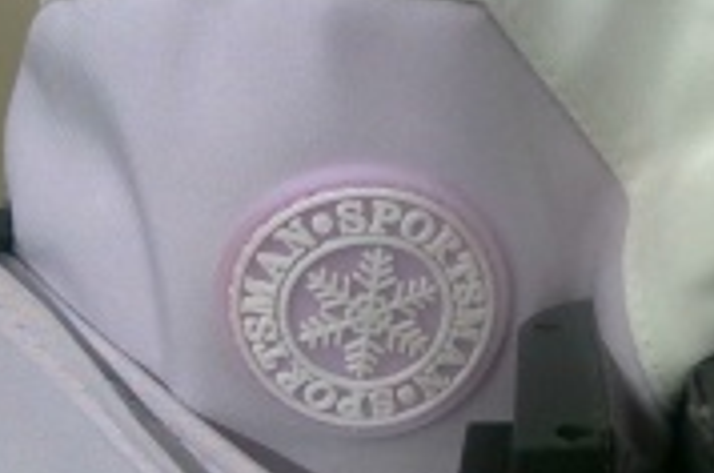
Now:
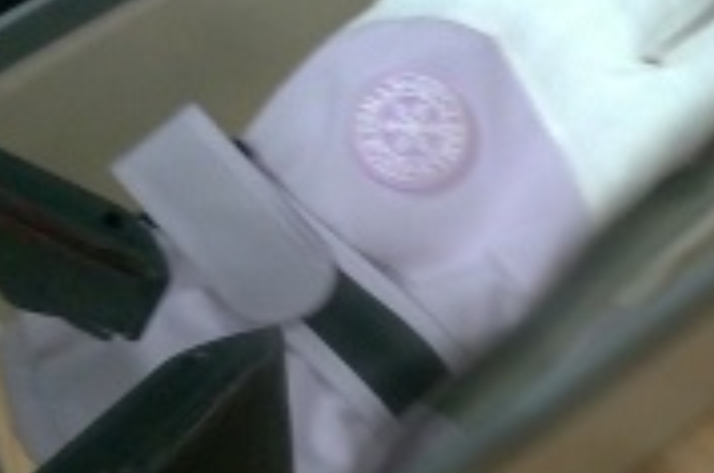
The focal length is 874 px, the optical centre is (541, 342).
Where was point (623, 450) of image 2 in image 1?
hidden
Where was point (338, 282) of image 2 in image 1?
moved
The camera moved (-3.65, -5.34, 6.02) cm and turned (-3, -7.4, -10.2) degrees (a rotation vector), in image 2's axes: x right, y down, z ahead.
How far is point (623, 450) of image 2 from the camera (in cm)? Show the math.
Match in image 1: hidden, so can't triangulate
Depth ≈ 21.4 cm
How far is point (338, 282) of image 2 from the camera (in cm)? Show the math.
Match in image 1: it moved, so can't triangulate
Depth ≈ 19.4 cm
